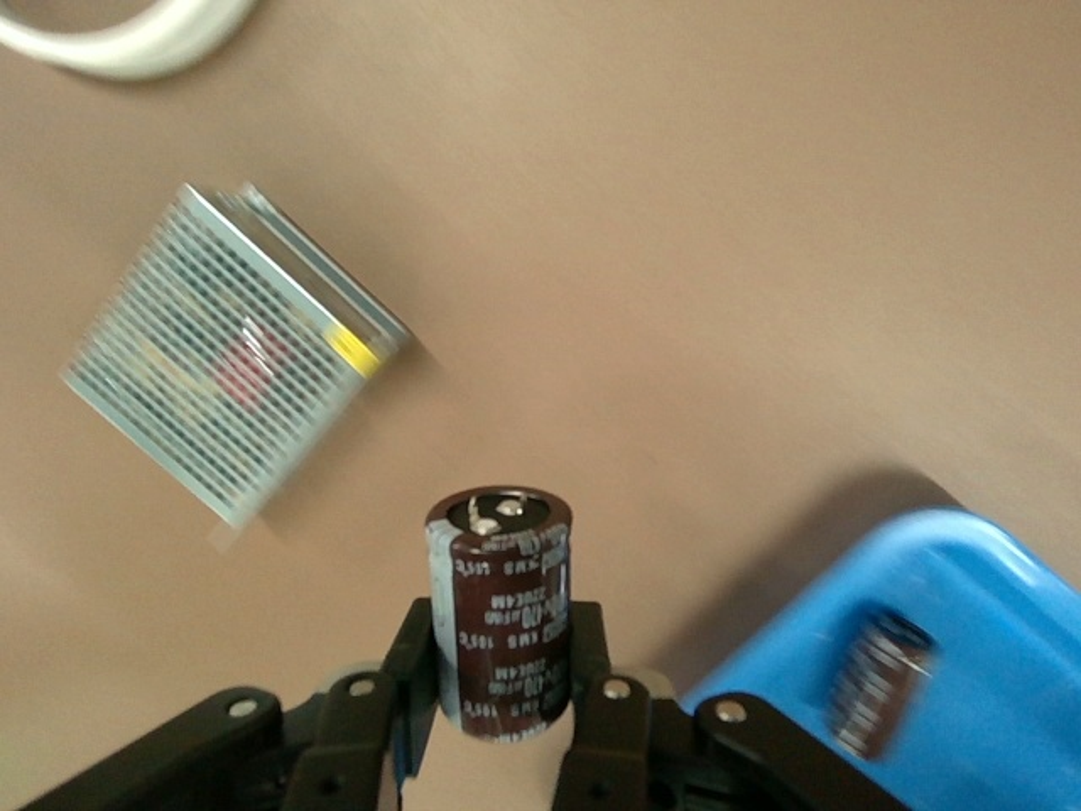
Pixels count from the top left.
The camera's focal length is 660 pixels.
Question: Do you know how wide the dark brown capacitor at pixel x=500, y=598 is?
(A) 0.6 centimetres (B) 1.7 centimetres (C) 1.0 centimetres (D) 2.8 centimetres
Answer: (D) 2.8 centimetres

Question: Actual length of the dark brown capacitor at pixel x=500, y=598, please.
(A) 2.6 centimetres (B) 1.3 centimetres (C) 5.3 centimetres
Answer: (C) 5.3 centimetres

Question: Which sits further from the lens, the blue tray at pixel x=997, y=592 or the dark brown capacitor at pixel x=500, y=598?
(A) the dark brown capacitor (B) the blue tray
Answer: (B) the blue tray

